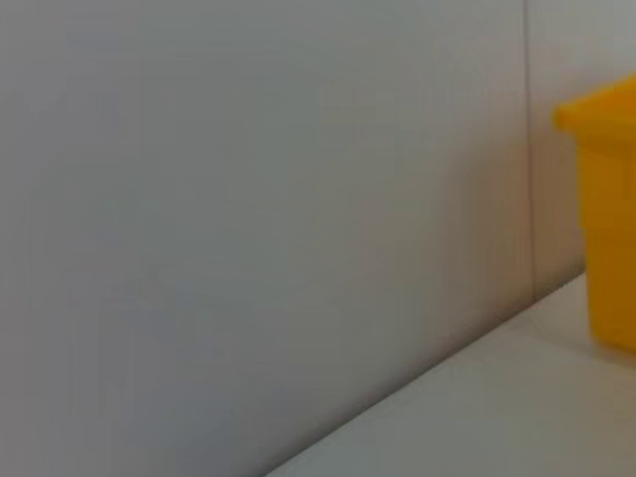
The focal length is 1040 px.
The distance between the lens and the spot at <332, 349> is 46.4 cm.
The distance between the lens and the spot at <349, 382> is 47.7 cm.
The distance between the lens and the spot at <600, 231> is 48.1 cm.
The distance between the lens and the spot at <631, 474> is 41.8 cm.
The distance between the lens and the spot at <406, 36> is 45.3 cm.
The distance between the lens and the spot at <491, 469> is 42.9 cm.
